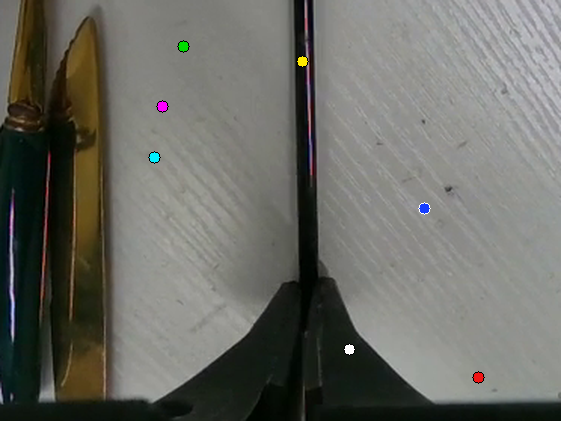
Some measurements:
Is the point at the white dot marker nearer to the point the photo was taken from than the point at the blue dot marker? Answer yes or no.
Yes.
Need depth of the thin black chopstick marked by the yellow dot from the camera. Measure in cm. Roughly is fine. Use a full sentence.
From the lens, the thin black chopstick marked by the yellow dot is about 13 centimetres away.
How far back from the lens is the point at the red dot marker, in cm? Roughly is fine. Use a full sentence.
Relative to the camera, the point at the red dot marker sits at a depth of 16 centimetres.
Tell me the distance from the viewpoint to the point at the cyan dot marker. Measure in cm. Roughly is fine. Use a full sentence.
By my estimate, the point at the cyan dot marker is 14 centimetres from the camera.
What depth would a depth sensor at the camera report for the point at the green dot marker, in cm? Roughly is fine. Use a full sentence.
The point at the green dot marker is at a depth of 13 centimetres.
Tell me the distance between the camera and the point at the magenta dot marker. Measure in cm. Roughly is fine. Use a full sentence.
From the lens, the point at the magenta dot marker is about 13 centimetres away.
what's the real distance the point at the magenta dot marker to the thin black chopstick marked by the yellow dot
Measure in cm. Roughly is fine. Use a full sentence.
The Euclidean distance from the point at the magenta dot marker to the thin black chopstick marked by the yellow dot measures 3 centimetres.
